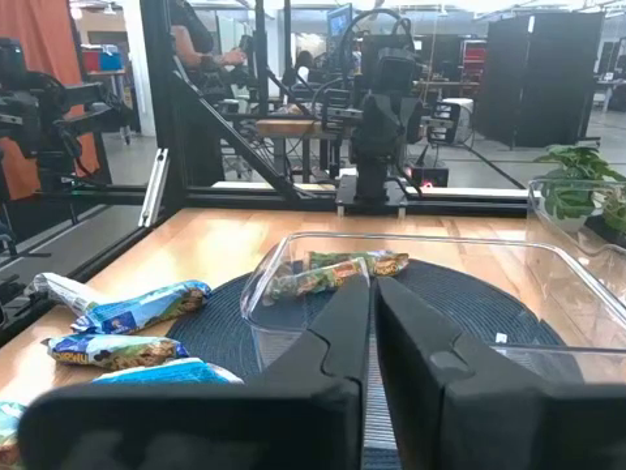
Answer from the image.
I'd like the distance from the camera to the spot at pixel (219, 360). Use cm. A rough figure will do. Close to 38 centimeters.
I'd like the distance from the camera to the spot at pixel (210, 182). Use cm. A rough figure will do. Close to 85 centimeters.
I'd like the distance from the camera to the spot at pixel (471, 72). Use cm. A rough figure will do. Close to 393 centimeters.
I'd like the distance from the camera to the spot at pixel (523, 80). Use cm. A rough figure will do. Close to 383 centimeters.
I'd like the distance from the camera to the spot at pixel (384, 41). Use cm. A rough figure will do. Close to 60 centimeters.
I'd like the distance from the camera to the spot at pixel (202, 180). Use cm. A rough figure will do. Close to 83 centimeters.
